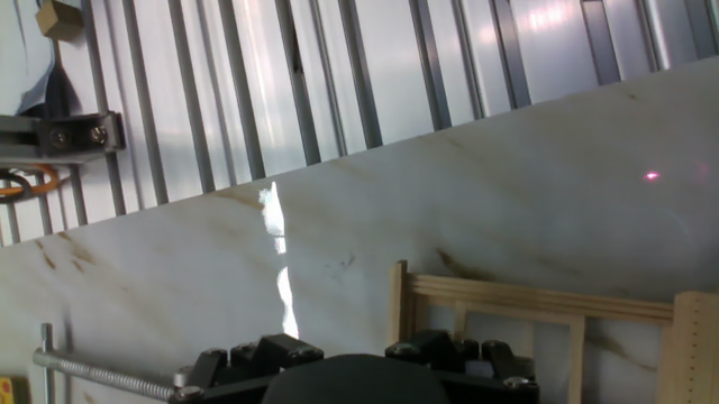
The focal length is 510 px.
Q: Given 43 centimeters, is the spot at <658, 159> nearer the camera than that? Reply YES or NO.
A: YES
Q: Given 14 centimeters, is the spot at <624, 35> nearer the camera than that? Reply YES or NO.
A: NO
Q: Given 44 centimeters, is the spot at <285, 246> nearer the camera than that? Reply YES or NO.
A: YES
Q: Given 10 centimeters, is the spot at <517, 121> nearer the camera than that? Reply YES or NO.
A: NO
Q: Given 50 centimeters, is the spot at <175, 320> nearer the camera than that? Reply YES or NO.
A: YES
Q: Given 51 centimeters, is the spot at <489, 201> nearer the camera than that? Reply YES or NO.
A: YES
